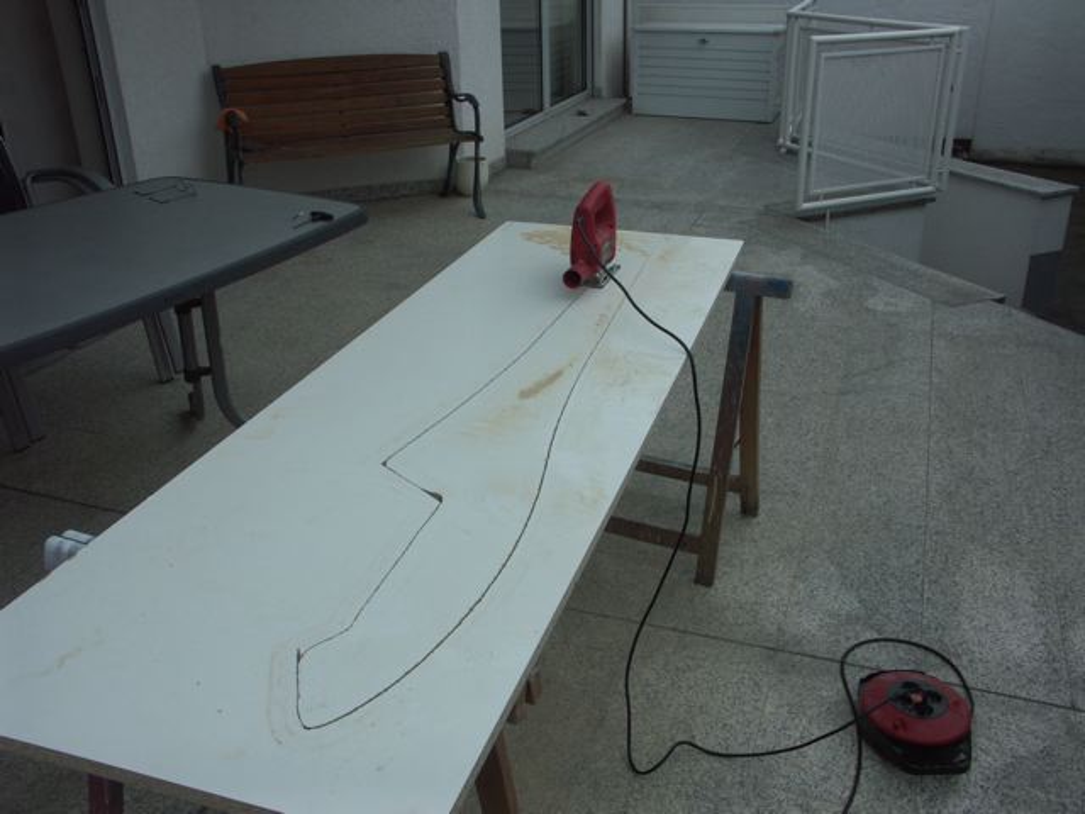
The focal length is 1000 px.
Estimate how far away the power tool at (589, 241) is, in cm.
215.8
